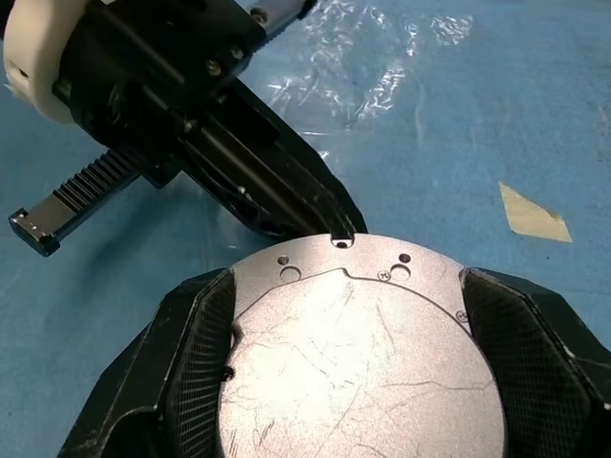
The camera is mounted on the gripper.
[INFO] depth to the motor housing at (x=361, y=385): 8.1 cm
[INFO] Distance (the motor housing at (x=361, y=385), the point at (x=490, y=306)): 3.2 cm
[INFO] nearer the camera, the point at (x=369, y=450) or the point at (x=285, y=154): the point at (x=369, y=450)
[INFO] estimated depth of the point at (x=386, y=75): 23.8 cm
